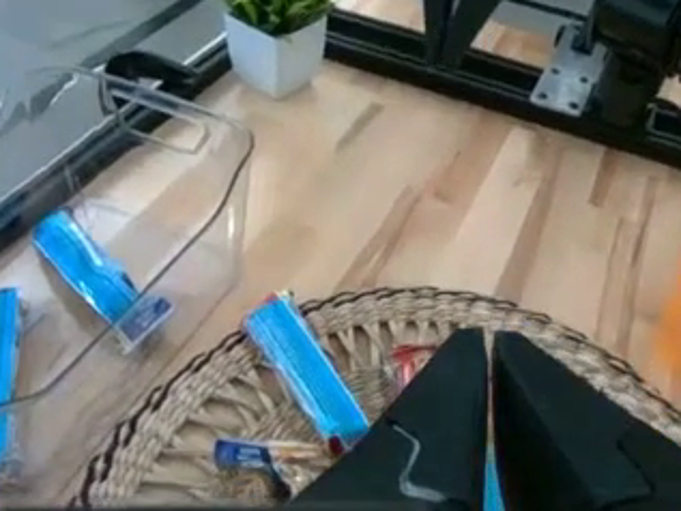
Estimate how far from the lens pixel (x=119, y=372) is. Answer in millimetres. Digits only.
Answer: 430
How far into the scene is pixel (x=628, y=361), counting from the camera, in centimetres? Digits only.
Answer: 44.7
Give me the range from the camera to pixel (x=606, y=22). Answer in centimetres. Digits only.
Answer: 55.2
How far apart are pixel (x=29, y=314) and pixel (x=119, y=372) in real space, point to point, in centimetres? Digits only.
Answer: 7.5
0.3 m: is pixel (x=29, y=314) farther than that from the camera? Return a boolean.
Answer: true
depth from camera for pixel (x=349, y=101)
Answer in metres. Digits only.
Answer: 0.649
